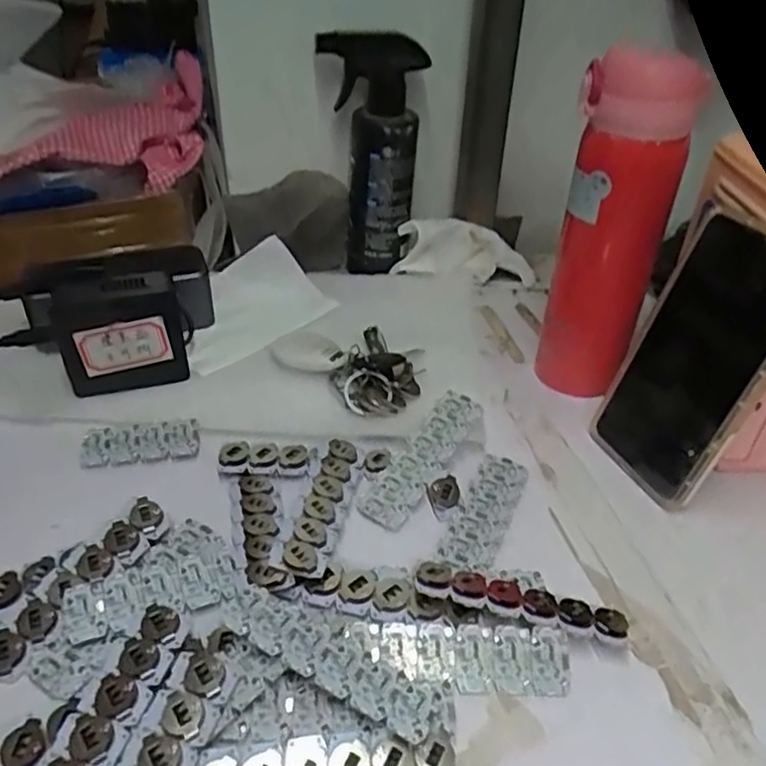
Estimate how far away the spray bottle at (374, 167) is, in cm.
58.3
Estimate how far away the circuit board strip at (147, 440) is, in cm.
42.5
